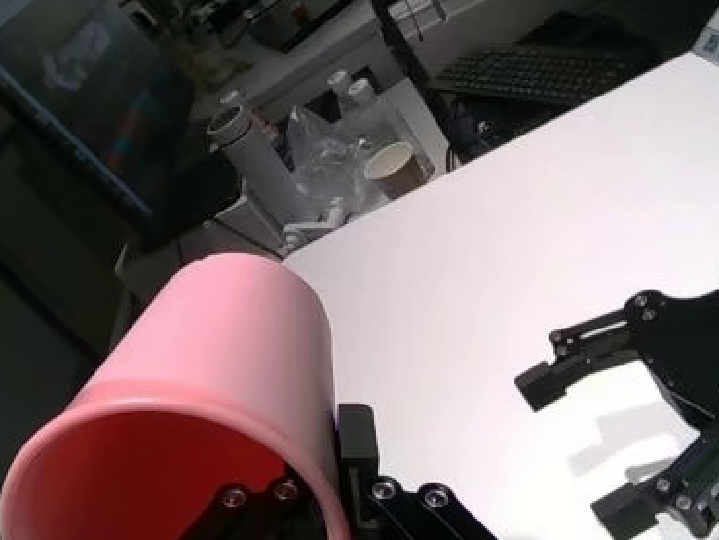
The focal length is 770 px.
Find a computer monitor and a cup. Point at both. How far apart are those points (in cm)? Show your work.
Computer monitor: pixel (63, 57), depth ≈ 109.6 cm
Cup: pixel (392, 168), depth ≈ 103.0 cm
Offset across the image ≈ 49.2 cm
Depth offset = 109.6 - 103.0 = 6.6 cm
Total distance = √(offset across the image² + depth offset²) = √(49.2² + 6.6²) = 49.6 cm
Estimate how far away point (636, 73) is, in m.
1.035
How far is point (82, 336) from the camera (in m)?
1.480
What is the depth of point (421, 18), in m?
3.238
